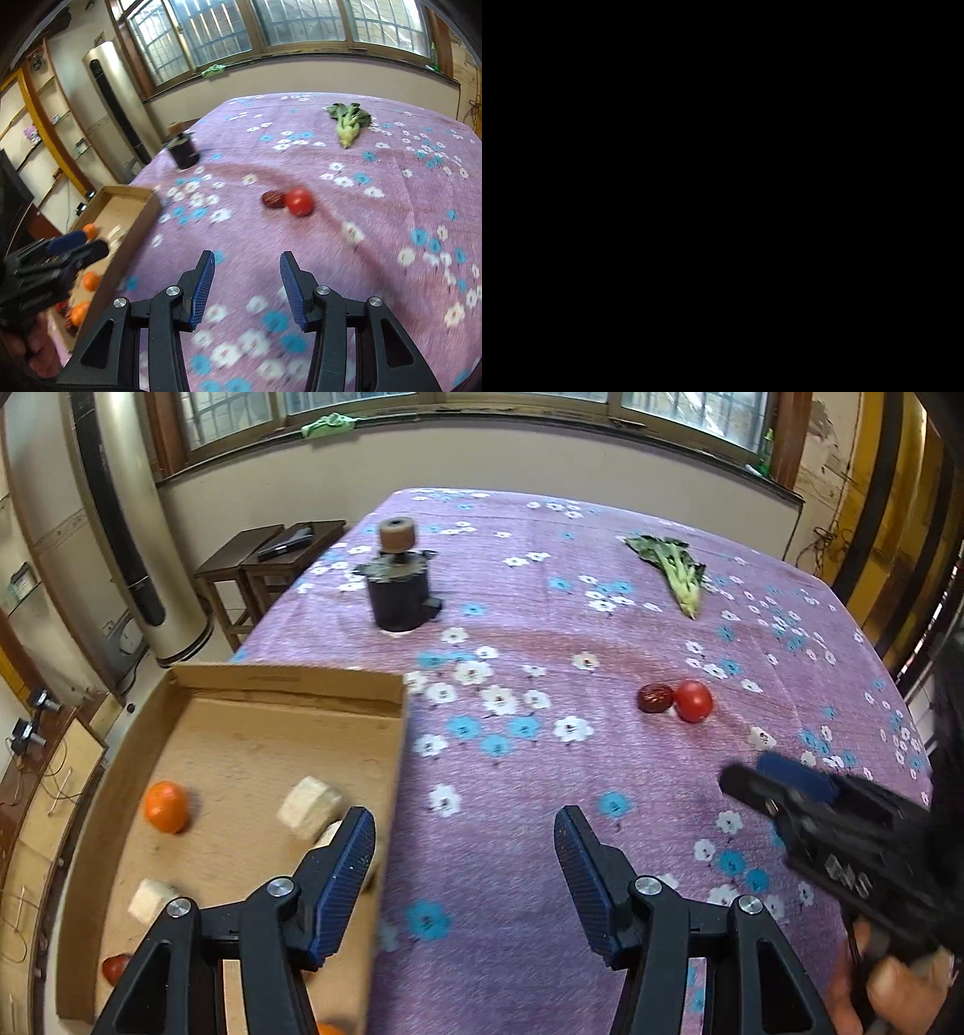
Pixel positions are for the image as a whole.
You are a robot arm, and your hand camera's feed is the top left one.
Out of the leafy green vegetable at pixel (348, 122) and the red tomato at pixel (299, 201), the one further from the camera is the leafy green vegetable.
Measured from the camera, pixel (368, 136) is 26.5 centimeters away.
The leafy green vegetable at pixel (348, 122) and the purple flowered cloth at pixel (376, 229) sit about 21.1 centimeters from each other.
